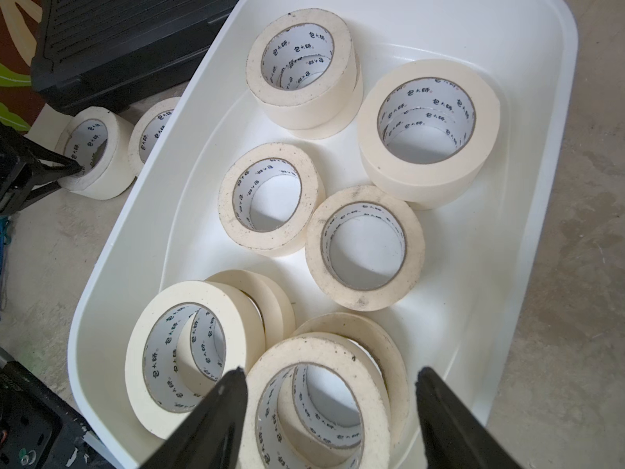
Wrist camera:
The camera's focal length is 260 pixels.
Relative to the gripper, how far over to the left or right is the art tape roll at column 436, row 93?
(A) 0.10 m to the right (B) 0.10 m to the left
-> A
Distance from the jaw tips to the art tape roll at column 436, row 93 along the approach axis?
(A) 0.15 m (B) 0.21 m (C) 0.10 m (D) 0.32 m
-> B
